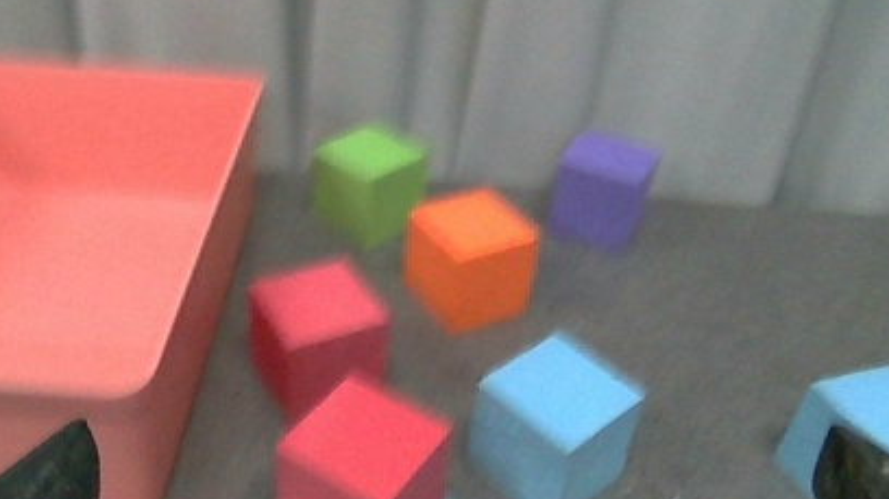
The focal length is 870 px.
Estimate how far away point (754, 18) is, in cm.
63.5
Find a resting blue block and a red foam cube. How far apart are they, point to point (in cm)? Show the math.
Resting blue block: pixel (881, 404), depth ≈ 43.6 cm
Red foam cube: pixel (319, 323), depth ≈ 46.0 cm
Difference across the image ≈ 28.8 cm
Depth difference = 46.0 − 43.6 = 2.4 cm
Straight-line distance = √(difference across the image² + depth difference²) = √(28.8² + 2.4²) = 28.9 cm
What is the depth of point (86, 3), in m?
0.666
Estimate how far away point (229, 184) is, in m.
0.529
